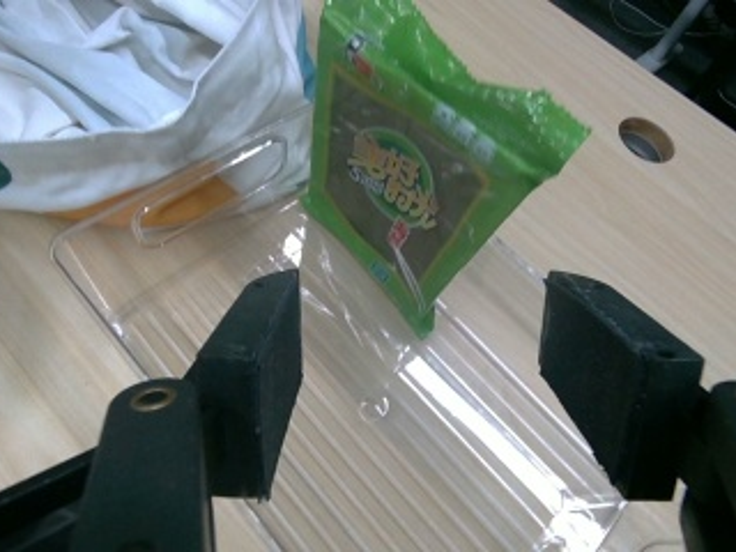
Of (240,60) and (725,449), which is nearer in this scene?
(725,449)

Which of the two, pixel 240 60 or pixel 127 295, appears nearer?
pixel 240 60

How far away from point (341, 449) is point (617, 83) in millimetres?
390

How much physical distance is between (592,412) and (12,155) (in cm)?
22.8

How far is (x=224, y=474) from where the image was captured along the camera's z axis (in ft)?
0.242

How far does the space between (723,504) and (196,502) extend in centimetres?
6.4

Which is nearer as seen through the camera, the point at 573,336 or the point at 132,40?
the point at 573,336

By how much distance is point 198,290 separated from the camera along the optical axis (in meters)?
0.281

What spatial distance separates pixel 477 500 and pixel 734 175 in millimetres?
348

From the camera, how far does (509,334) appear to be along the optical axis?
0.299 meters

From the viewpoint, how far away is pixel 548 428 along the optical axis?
0.902ft

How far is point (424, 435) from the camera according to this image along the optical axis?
0.862 ft

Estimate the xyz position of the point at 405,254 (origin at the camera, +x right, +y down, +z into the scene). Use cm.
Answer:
(1.9, -1.1, 25.1)

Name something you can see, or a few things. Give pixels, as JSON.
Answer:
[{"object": "clear tray", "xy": [376, 438]}]

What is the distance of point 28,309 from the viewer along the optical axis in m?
0.261

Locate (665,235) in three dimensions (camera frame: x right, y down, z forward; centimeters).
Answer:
(21.6, -2.9, 35.7)

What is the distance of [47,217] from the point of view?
0.287 metres

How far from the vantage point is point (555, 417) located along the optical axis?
27.9cm
